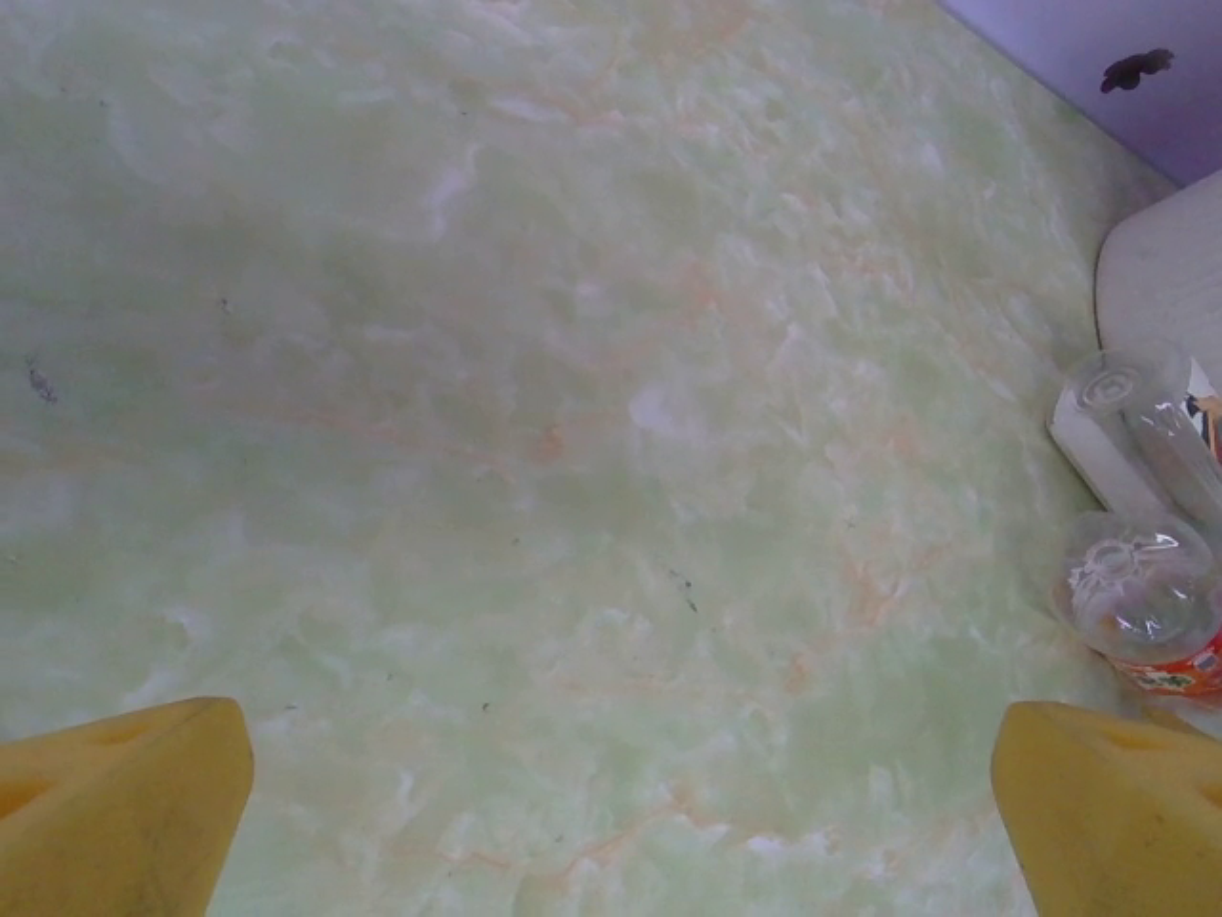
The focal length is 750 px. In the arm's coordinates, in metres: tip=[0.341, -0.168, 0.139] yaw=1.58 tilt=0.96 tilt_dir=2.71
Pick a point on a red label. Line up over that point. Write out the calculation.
Red label: pixel (1194, 677)
Going straight down, the gripper lands at: (375, 695)
Error right in the image ≈ 0.338 m
Error up in the image ≈ 0.014 m
Image right, in the arm's axes = (cos(yaw), sin(yaw)) = (cos(1.58), sin(1.58)) = (-0.009, 1.000)
Image up, in the arm's axes = (-sin(yaw), cos(yaw)) = (-1.000, -0.009)
Move = error right × image right + error up × image up = 0.338 × (-0.009, 1.000) + 0.014 × (-1.000, -0.009) = (-0.017, 0.338) m
Target = tip + move = (0.341, -0.168) + (-0.017, 0.338) = (0.324, 0.170) m
Length of the move = √((-0.017)² + 0.338²) = 0.338 m
Already lined up (within 0.02 m)? 0.338 ≥ 0.02, so no
